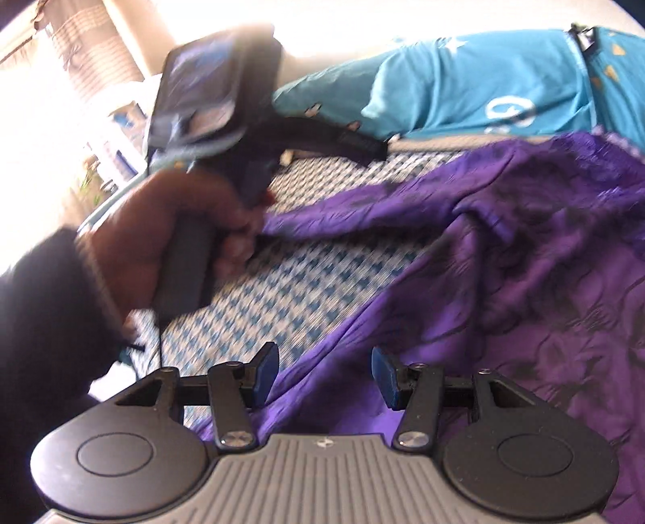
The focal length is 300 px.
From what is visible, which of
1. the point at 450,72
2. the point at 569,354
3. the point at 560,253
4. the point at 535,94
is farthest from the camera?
the point at 450,72

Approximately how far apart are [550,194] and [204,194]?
27.5 centimetres

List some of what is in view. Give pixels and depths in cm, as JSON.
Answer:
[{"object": "blue-and-white houndstooth mat", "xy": [306, 282], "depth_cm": 30.1}]

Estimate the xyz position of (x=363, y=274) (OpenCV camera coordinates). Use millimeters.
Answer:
(36, -4, 278)

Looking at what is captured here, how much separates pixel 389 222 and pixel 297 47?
626 millimetres

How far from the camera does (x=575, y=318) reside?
0.474ft

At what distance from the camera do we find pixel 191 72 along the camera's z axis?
0.133 meters

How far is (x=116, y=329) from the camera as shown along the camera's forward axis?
139 millimetres

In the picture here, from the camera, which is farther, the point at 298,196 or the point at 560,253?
the point at 298,196

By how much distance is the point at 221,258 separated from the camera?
0.173m

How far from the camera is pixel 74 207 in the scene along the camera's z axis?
168.2cm

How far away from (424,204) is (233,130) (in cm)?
16.2

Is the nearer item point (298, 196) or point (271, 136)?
point (271, 136)

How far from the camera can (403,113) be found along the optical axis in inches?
17.29

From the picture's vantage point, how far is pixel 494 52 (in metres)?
0.275

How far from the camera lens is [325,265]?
312mm

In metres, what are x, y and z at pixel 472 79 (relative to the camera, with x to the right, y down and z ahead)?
(0.214, -0.289, 0.323)

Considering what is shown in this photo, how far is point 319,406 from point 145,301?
4.87 inches
